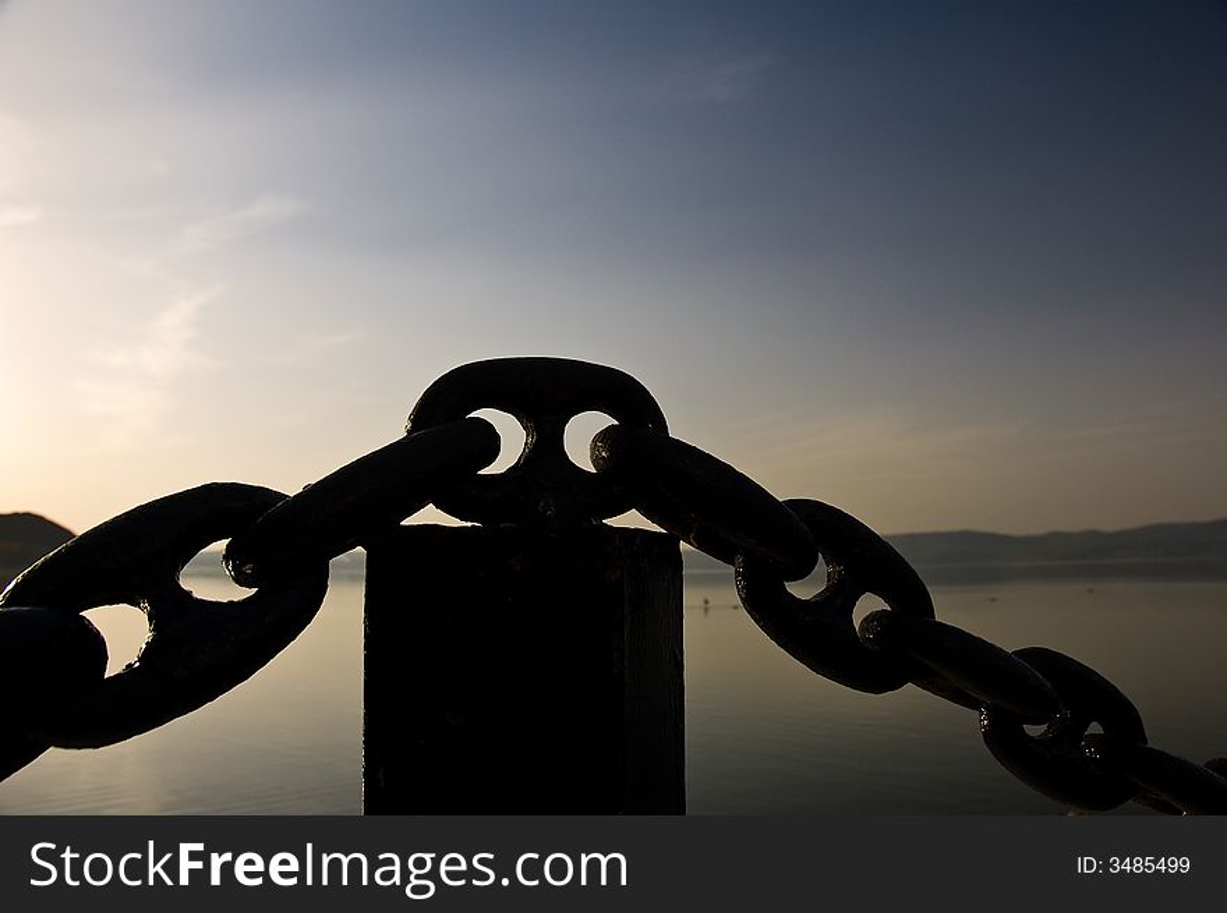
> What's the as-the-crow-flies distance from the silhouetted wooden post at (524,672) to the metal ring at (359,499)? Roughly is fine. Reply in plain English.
As the crow flies, the silhouetted wooden post at (524,672) to the metal ring at (359,499) is 0.2m.
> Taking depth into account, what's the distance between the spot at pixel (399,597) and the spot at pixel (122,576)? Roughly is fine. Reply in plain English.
Measured point to point, the spot at pixel (399,597) and the spot at pixel (122,576) are 0.2m apart.
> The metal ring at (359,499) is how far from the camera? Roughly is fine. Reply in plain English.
In camera coordinates, the metal ring at (359,499) has a depth of 1.2m.
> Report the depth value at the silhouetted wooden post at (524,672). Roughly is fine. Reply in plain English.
The distance from the camera to the silhouetted wooden post at (524,672) is 1.3m.
